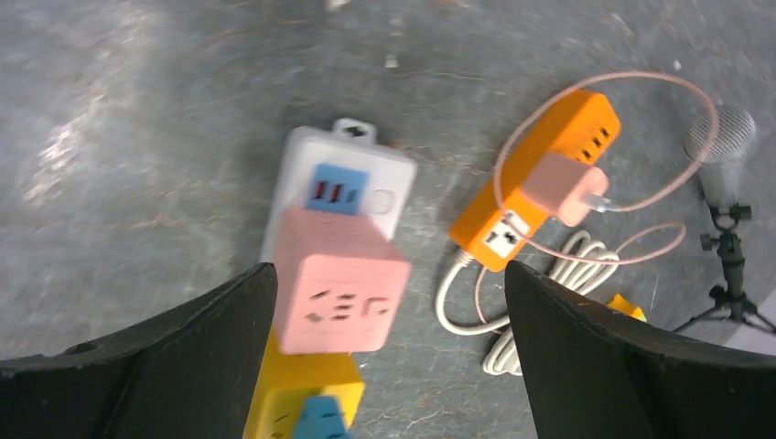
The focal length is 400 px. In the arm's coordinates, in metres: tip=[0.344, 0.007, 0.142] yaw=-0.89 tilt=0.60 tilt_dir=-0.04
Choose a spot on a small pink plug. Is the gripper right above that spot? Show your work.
Small pink plug: at (564, 178)
Going straight down, the gripper lands at: (318, 185)
Gap right in the image ≈ 0.165 m
Gap up in the image ≈ -0.011 m
Image right, in the arm's axes = (cos(yaw), sin(yaw)) = (cos(-0.89), sin(-0.89)) = (0.629, -0.777)
Image up, in the arm's axes = (-sin(yaw), cos(yaw)) = (0.777, 0.629)
Move = gap right × image right + gap up × image up = 0.165 × (0.629, -0.777) + (-0.011) × (0.777, 0.629) = (0.095, -0.135) m
New position = tip + move = (0.344, 0.007) + (0.095, -0.135) = (0.439, -0.128) m
Distance to move = √(0.095² + (-0.135)²) = 0.165 m
Lined up (within 0.02 m)? 0.165 ≥ 0.02, so no
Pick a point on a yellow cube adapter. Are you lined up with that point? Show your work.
Yellow cube adapter: at (297, 377)
Going straight down, the gripper lands at: (318, 185)
Gap right in the image ≈ -0.033 m
Gap up in the image ≈ -0.094 m
Image right, in the arm's axes = (cos(yaw), sin(yaw)) = (cos(-0.89), sin(-0.89)) = (0.629, -0.777)
Image up, in the arm's axes = (-sin(yaw), cos(yaw)) = (0.777, 0.629)
Move = gap right × image right + gap up × image up = -0.033 × (0.629, -0.777) + (-0.094) × (0.777, 0.629) = (-0.094, -0.033) m
New position = tip + move = (0.344, 0.007) + (-0.094, -0.033) = (0.250, -0.026) m
Distance to move = √((-0.094)² + (-0.033)²) = 0.100 m
Lined up (within 0.02 m)? 0.100 ≥ 0.02, so no
